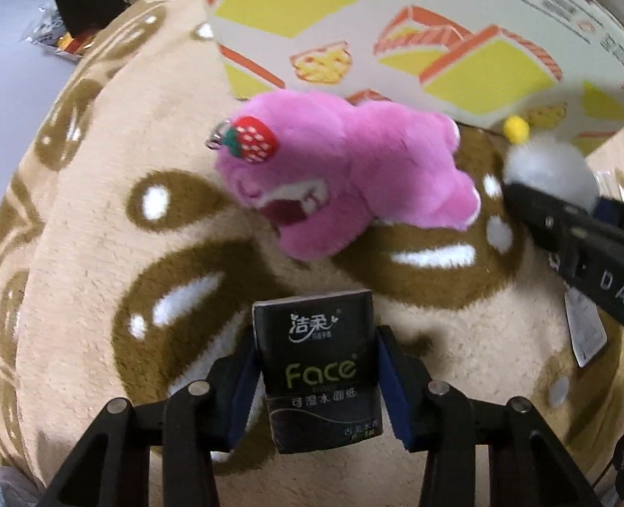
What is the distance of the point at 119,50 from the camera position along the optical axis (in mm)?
179

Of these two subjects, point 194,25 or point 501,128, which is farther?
point 194,25

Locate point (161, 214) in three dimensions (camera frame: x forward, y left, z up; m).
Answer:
(0.131, 0.076, 0.020)

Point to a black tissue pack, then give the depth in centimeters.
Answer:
(317, 366), 9.3 centimeters

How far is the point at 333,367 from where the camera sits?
0.09m

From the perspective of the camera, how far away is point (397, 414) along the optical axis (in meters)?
0.07

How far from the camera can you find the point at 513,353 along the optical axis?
118mm

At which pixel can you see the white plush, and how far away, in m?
(551,170), 0.091 m

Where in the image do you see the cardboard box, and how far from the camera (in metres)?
(416, 25), 0.078 metres

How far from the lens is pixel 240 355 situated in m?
0.09

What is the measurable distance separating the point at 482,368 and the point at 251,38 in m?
0.19

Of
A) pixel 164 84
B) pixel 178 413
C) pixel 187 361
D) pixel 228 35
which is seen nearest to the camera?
pixel 178 413

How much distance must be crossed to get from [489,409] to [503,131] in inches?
5.47

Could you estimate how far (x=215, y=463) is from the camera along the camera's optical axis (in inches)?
4.54

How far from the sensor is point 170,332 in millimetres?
122

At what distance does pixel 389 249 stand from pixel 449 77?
0.09 metres

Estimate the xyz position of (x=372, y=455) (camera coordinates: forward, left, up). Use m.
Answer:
(0.111, -0.029, -0.097)

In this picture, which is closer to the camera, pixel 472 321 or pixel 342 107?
pixel 342 107

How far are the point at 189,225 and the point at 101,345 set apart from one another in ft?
0.28

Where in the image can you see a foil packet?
(56, 39)

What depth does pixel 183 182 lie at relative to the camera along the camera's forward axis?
0.13 m

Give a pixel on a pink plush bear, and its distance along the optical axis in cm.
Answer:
(341, 179), 9.7 cm
